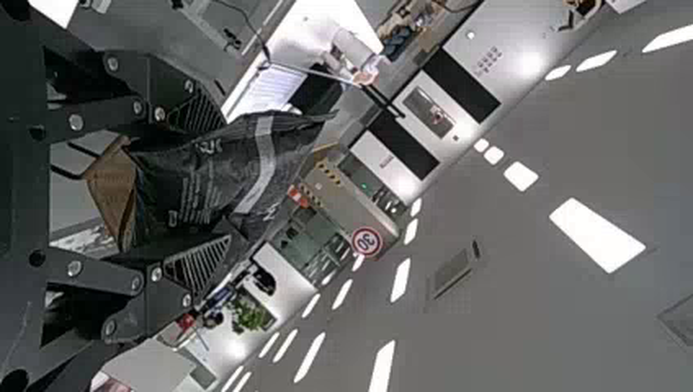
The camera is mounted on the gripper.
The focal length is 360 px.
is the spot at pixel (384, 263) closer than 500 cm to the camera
No
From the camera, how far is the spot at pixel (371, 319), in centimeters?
Maybe 522.0 cm.
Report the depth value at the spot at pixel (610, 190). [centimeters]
It's roughly 288.9 cm from the lens.
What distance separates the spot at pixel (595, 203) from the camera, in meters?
Looks like 2.909 m.
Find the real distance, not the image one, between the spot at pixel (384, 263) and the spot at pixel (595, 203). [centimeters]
I'd say 461.1 cm.
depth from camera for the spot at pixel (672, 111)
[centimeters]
Its depth is about 304.1 cm.
